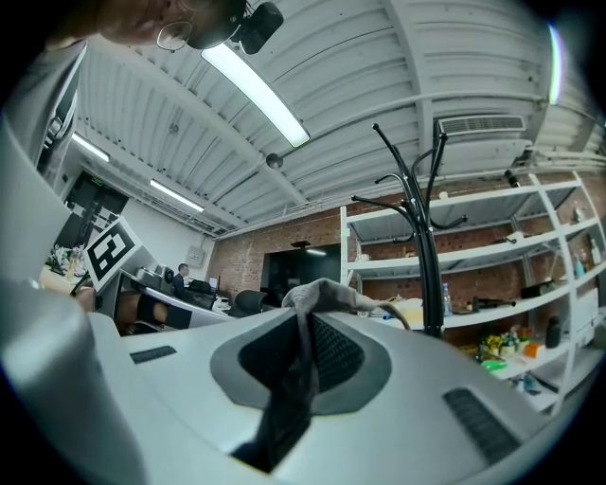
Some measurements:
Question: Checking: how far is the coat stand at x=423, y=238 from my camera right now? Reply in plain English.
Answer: The camera is separated from the coat stand at x=423, y=238 by 32 centimetres.

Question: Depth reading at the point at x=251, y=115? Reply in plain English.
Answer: The estimated depth of the point at x=251, y=115 from the camera is 128 centimetres.

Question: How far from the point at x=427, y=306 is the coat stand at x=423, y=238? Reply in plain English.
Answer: The 3D distance between the coat stand at x=423, y=238 and the point at x=427, y=306 comes to 18 centimetres.

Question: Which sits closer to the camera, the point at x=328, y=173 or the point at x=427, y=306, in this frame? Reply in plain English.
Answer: The nearer to the camera, of the point at x=328, y=173 and the point at x=427, y=306, is the point at x=427, y=306.

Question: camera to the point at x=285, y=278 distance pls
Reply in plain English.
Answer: From where the picture was taken, the point at x=285, y=278 is about 167 centimetres away.

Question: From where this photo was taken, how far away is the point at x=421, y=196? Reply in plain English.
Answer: By my estimate, the point at x=421, y=196 is 36 centimetres from the camera.

